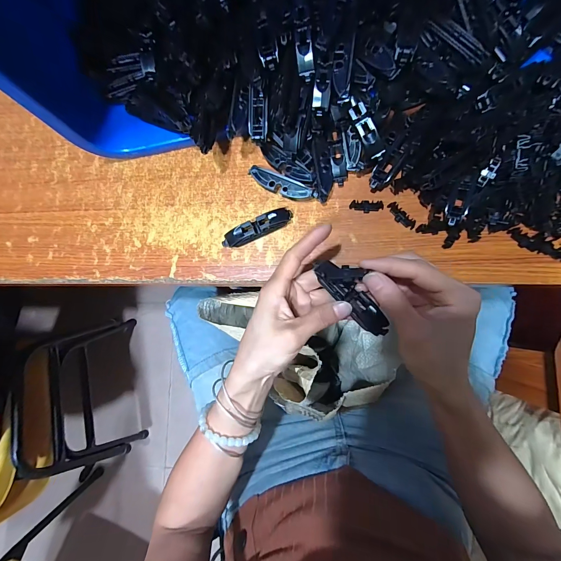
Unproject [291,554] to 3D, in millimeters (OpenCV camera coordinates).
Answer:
(10, 254, 273)

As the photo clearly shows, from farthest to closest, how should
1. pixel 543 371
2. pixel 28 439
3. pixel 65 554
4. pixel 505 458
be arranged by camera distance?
pixel 65 554
pixel 28 439
pixel 543 371
pixel 505 458

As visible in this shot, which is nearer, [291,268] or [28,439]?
[291,268]

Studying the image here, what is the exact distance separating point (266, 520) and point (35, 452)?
56.1cm

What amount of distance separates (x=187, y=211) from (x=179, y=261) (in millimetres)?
60

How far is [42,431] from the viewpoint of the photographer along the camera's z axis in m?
0.608

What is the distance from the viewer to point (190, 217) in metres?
0.347

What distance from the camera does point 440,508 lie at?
30.6cm

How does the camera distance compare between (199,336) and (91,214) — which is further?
(199,336)

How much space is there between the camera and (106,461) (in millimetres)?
910

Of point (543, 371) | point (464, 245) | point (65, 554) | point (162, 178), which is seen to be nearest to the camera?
point (464, 245)

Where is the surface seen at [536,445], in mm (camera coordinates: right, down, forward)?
(418, 270, 481)

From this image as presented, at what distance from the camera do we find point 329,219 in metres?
0.330

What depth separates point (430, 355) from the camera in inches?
8.18

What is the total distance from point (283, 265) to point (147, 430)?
904mm

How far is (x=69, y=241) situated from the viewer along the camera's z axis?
0.358 m

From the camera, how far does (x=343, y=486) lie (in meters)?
0.312

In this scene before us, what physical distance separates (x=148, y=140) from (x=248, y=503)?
1.490ft

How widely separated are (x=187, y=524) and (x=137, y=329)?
0.790 m

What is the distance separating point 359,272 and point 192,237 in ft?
0.679

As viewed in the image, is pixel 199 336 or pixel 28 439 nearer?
pixel 199 336

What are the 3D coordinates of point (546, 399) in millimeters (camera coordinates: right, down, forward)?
(385, 173, 426)

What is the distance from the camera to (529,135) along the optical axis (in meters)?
0.290
